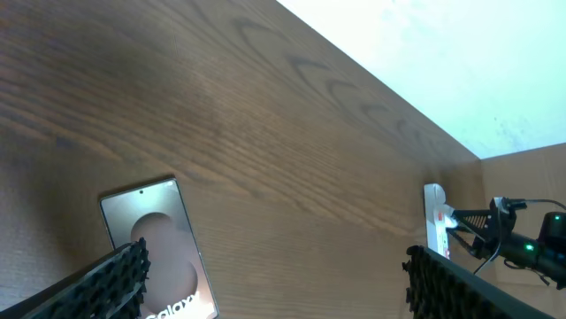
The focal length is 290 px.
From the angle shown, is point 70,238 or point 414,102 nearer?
point 70,238

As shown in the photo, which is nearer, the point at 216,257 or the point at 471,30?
the point at 216,257

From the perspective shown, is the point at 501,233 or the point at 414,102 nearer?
the point at 501,233

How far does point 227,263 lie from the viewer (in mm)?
349

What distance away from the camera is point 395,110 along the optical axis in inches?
27.79

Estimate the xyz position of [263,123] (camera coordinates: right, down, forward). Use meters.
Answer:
(-0.032, -0.055, 0.431)

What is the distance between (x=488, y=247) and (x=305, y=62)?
0.528 meters

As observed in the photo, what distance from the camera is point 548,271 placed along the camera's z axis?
529 millimetres

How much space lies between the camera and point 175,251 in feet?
1.029

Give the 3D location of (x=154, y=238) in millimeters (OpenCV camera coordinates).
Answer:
(-139, 83, 303)

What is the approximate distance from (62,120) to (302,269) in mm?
343

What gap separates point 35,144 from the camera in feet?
0.843

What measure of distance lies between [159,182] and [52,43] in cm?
17.1

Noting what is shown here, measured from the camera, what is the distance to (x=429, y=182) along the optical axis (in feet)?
2.428

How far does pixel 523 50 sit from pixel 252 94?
0.549 m

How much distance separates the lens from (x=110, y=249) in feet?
0.905

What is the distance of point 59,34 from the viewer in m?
0.287

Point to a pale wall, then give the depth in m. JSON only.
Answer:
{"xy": [460, 53], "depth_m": 0.584}
